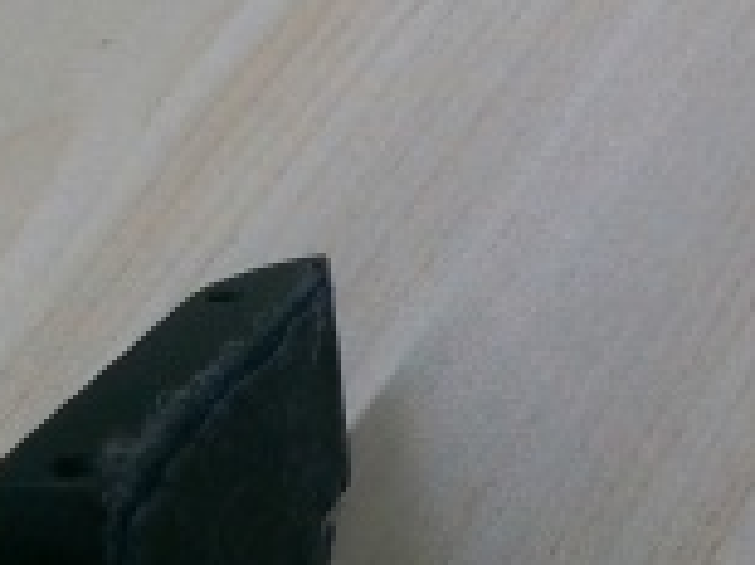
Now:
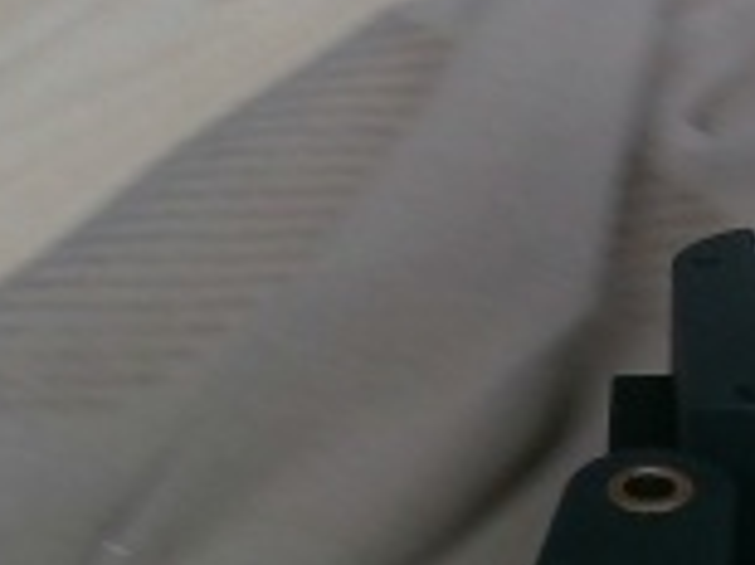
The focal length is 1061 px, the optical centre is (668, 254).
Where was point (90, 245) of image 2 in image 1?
out of view
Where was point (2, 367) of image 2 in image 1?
out of view
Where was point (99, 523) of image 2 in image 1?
out of view
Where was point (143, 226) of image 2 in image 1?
out of view
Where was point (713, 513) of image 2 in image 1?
on the gripper
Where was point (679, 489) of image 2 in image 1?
on the gripper
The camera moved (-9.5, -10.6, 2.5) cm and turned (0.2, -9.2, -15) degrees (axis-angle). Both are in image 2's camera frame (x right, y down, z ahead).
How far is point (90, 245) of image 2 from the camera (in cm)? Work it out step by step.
Match in image 1: out of view, so can't triangulate
Depth by eye: about 15.1 cm
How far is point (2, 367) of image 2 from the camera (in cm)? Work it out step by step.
Match in image 1: out of view, so can't triangulate
Depth by eye: about 14.2 cm
